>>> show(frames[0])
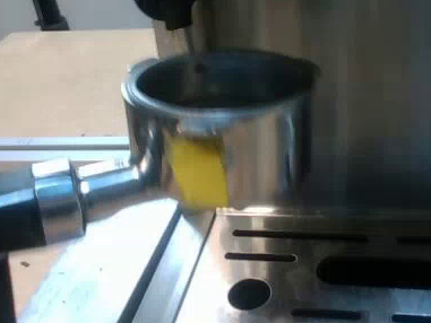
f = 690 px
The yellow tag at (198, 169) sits 0.207 metres from the camera.
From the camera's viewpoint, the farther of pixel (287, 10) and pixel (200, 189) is pixel (287, 10).
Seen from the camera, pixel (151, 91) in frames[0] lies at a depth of 0.231 metres.
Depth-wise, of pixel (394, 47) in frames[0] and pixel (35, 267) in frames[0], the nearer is pixel (394, 47) in frames[0].
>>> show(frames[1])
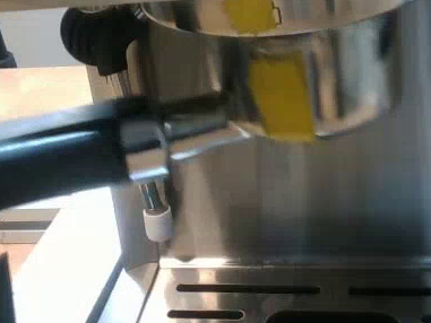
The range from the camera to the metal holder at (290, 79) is 0.188 metres.
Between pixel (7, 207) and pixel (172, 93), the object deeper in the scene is pixel (172, 93).
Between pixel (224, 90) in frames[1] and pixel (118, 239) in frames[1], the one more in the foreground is pixel (224, 90) in frames[1].
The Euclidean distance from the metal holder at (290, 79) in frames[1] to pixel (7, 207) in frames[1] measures 0.087 metres.
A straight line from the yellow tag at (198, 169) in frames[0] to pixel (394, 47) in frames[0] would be 0.122 metres long.
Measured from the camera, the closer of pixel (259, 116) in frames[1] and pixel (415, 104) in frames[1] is pixel (259, 116) in frames[1].
